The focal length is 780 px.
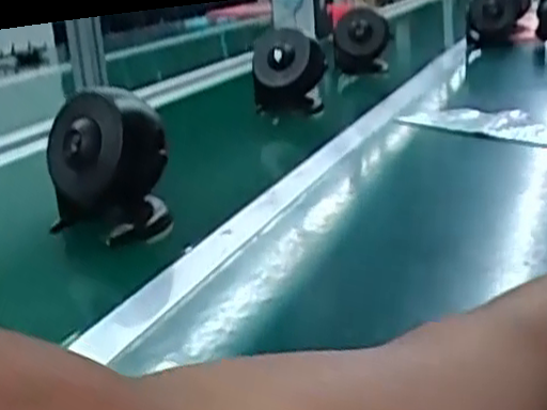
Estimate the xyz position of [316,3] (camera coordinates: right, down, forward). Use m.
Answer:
(0.111, -0.518, 1.993)

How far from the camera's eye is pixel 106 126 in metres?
0.712

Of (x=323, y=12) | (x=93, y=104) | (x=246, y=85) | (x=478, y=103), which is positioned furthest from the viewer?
(x=323, y=12)

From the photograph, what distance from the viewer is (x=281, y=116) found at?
4.092ft

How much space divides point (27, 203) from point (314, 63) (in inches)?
33.20

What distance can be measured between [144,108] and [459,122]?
54.0 centimetres

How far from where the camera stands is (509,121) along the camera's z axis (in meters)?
1.013

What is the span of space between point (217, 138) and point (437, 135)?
41.1 centimetres

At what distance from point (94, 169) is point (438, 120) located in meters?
0.549

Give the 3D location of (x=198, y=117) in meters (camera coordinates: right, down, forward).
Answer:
(-0.132, -0.153, 1.366)

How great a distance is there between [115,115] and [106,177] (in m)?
0.063

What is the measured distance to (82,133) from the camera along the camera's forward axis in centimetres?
71.4

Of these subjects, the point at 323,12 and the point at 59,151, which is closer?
the point at 59,151

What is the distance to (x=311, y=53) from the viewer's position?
121.5 cm

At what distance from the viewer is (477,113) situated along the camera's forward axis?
1.101 m

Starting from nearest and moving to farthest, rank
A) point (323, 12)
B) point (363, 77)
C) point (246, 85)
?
point (246, 85), point (363, 77), point (323, 12)

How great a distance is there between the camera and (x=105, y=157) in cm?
72.3

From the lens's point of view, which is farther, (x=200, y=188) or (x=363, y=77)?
(x=363, y=77)

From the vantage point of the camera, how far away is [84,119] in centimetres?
71.8

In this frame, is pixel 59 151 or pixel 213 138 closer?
pixel 59 151

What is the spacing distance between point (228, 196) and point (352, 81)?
418 millimetres

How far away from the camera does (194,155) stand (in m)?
1.381

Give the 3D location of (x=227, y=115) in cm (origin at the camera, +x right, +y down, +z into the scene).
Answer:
(-7.8, -15.1, 131.3)
